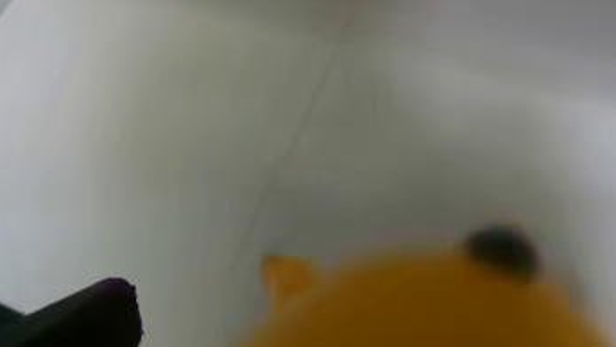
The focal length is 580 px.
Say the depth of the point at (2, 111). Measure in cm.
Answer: 25.8 centimeters.
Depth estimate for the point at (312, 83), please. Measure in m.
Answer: 0.220 meters.
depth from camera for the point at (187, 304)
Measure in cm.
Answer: 20.1 centimeters.
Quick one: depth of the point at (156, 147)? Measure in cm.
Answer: 22.9 centimeters.
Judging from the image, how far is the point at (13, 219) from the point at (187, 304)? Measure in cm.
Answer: 8.2 centimeters.
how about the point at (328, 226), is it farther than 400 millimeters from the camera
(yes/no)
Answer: No.
